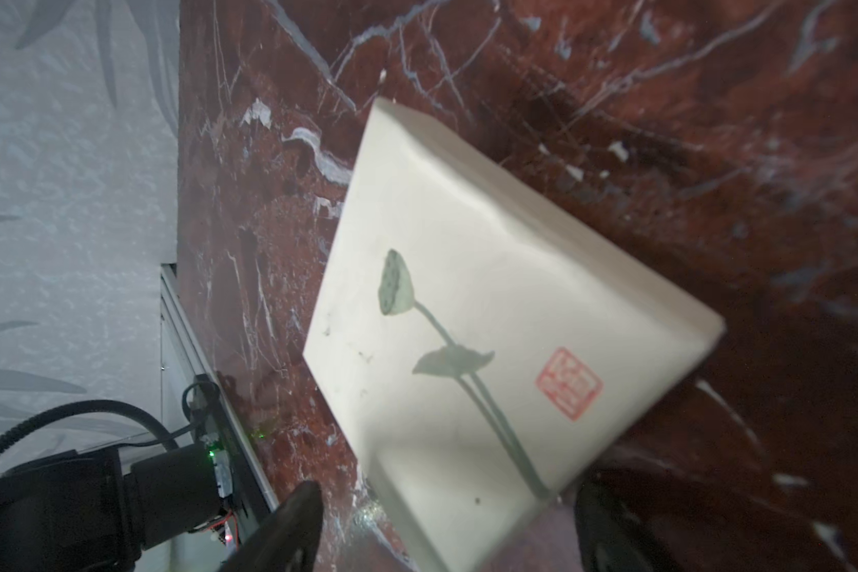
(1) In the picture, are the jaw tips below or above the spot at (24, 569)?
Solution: above
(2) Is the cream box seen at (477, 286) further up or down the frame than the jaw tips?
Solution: up
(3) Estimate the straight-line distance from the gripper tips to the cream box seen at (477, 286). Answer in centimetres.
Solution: approx. 5.9 centimetres
